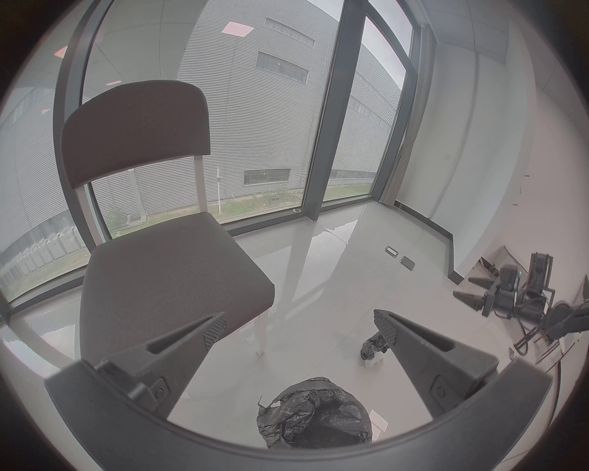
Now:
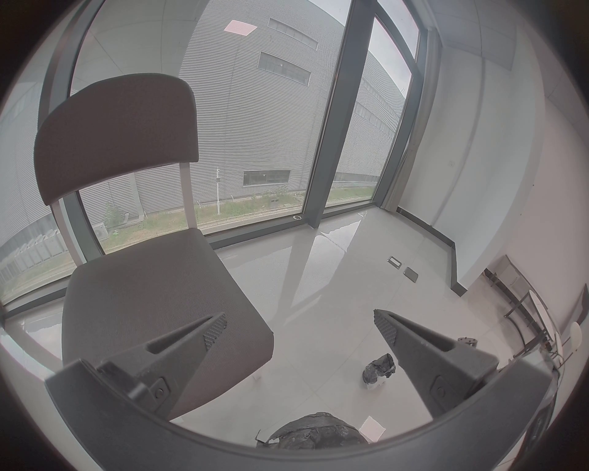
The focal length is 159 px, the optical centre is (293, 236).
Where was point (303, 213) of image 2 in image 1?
[303, 207]
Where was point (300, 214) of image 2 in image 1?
[300, 207]
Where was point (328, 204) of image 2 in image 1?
[326, 198]
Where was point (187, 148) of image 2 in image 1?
[201, 142]
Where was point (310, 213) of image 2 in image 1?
[309, 207]
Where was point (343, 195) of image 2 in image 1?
[343, 192]
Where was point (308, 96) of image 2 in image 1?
[304, 96]
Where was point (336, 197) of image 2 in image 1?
[337, 194]
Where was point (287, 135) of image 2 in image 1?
[285, 133]
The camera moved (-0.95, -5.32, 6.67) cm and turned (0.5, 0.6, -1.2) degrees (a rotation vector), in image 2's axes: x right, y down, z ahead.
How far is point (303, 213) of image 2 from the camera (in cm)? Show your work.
Match in image 1: (303, 207)
Lens distortion: small
With the camera's turn undone = (303, 207) rotated by (-0.5, -0.6, 1.2) degrees = (302, 209)
Disparity in y = 209 - 213 = -4 px, too small to triangulate
Depth by eye ~ 137.1 cm
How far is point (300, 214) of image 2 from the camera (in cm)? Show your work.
Match in image 1: (300, 207)
Lens distortion: small
With the camera's turn undone = (300, 207) rotated by (-0.5, -0.6, 1.2) degrees = (299, 209)
Disparity in y = 209 - 214 = -5 px, too small to triangulate
Depth by eye ~ 135.5 cm
